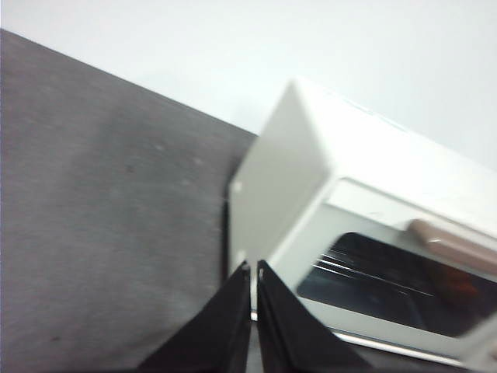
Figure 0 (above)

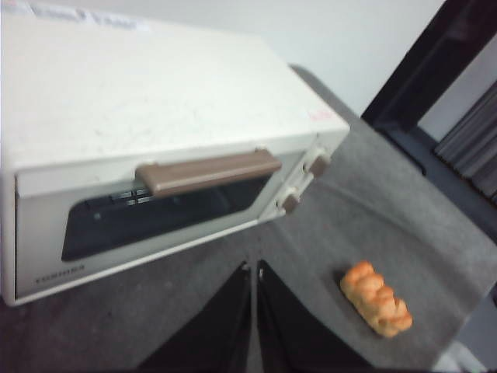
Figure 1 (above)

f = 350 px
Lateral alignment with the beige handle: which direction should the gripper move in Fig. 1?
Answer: left
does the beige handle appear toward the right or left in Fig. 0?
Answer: right
